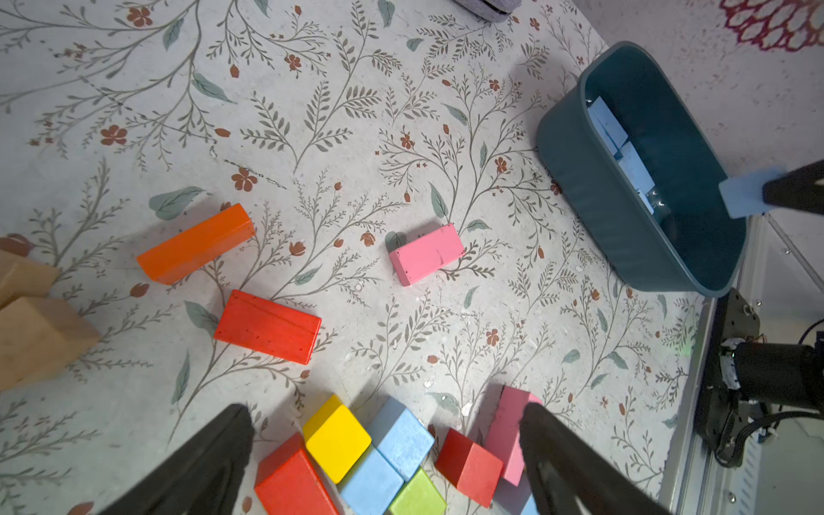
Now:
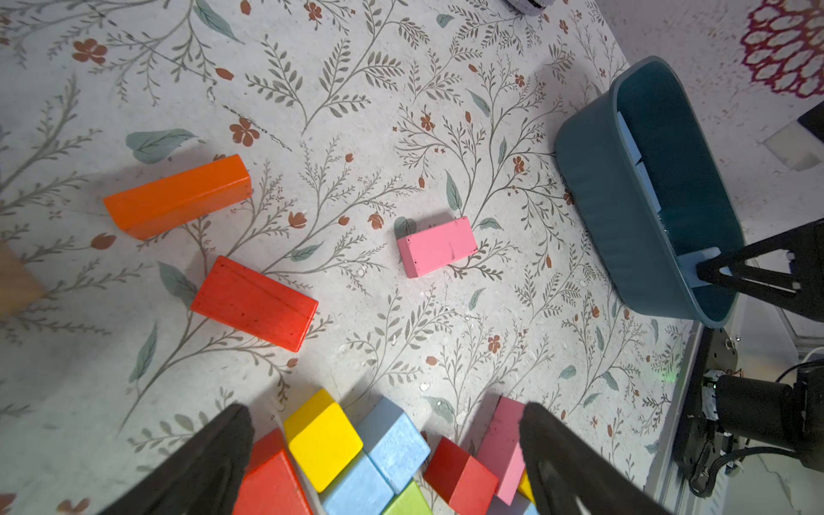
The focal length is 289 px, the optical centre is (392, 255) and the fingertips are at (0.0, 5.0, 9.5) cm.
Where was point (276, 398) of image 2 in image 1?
[294, 406]
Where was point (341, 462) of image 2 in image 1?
[353, 457]
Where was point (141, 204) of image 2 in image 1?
[166, 256]
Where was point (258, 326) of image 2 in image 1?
[271, 346]
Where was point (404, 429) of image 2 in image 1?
[408, 423]
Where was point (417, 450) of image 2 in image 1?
[422, 441]
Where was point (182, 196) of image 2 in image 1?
[198, 245]
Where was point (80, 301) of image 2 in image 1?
[127, 341]
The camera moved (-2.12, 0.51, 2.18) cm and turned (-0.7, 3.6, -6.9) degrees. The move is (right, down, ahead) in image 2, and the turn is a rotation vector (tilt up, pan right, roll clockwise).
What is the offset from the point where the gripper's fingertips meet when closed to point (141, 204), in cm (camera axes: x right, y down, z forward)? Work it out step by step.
Match in image 1: (166, 256)
Lens distortion: small, but non-square pixels can throw off triangulation
Estimated depth ≈ 13.8 cm
Right of the camera ≈ -11.9 cm
Down from the camera ≈ -2.3 cm
Offset = (right, down, depth) − fingertips = (-11.9, -2.3, 13.8) − (0.0, 5.0, 9.5) = (-11.9, -7.3, 4.3) cm
Would the fingertips close on that exact spot? no
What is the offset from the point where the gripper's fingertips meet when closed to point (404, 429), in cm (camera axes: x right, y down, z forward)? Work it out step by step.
Match in image 1: (408, 423)
Lens distortion: small
Without the rotation = (408, 423) rotated by (0.7, -3.6, 6.9) degrees = (370, 418)
Disparity in x = 370 − 404 = -34 px
Pixels from centre = 370 − 392 = -22 px
Depth = (focal length × move right − pixels from centre × move ahead) ÷ disparity = (289 × (-2.12) − (-22) × 2.18) ÷ (-34) = (-612.68 − (-47.96)) ÷ (-34) = -564.72 ÷ (-34) = 16.6 cm
Right of the camera ≈ 0.7 cm
Down from the camera ≈ 9.4 cm
Offset = (right, down, depth) − fingertips = (0.7, 9.4, 16.6) − (0.0, 5.0, 9.5) = (0.7, 4.4, 7.1) cm
Would the fingertips close on that exact spot? no
